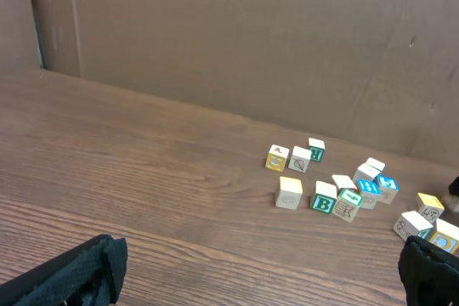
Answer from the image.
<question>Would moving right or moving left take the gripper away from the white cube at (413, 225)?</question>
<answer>Left.</answer>
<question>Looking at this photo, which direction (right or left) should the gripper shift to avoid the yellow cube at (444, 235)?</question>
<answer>Left.</answer>
